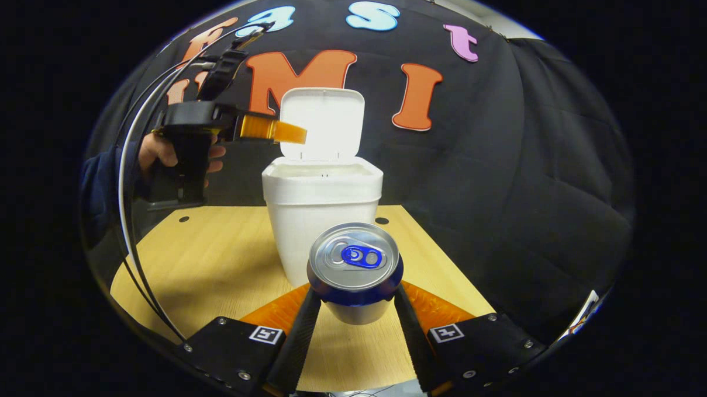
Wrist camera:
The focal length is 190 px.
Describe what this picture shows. A gripper holds a drink can in front of a white bin with its lid up on a wooden table, while a person's hand holds another gripper device on the left and colorful letters hang on a black curtain behind.
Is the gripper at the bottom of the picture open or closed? Partly closed, around a can
Could you estimate how much farther the spot at pixel (326, 319) is from the camera than the spot at pixel (375, 241), in centimetres? Return JSON. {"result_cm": 17.9}
Tell me: the spot at pixel (437, 324) or the spot at pixel (303, 98), which is nearer the camera? Return JSON. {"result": "spot at pixel (437, 324)"}
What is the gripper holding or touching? The gripper is holding a silver and blue drink can.
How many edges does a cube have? A cube has twelve edges.
Estimate depth: the open bin at (321, 213). I need it in centimetres. Return JSON. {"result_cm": 27.4}
